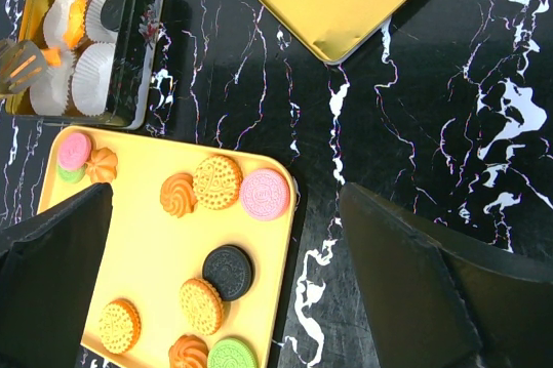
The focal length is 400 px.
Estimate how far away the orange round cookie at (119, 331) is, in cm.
36.3
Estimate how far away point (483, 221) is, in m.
0.27
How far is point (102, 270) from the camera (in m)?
0.42
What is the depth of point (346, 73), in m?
0.33
